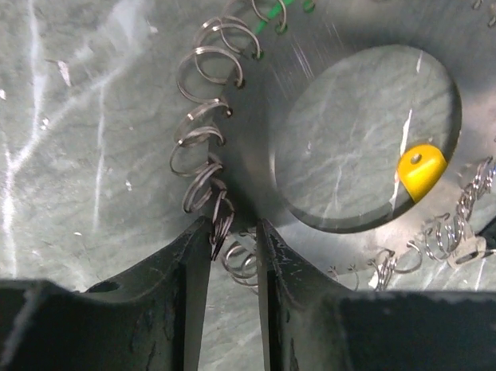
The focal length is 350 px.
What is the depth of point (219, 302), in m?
0.18
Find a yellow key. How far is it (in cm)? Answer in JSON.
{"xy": [423, 163], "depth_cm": 16.5}
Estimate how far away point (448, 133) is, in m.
0.17
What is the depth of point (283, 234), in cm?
16.3
